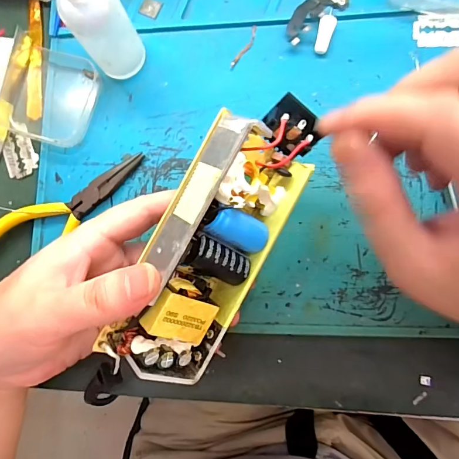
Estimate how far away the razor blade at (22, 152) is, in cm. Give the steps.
Endpoints: (19, 131), (19, 179)
Actual size ≈ 3.4 cm
Size in pixels = 179 − 131 = 48 px
Focal length ≈ 380 px
Depth = focal length × actual size / size in pixels = 380 × 3.4 / 48 = 26.9 cm
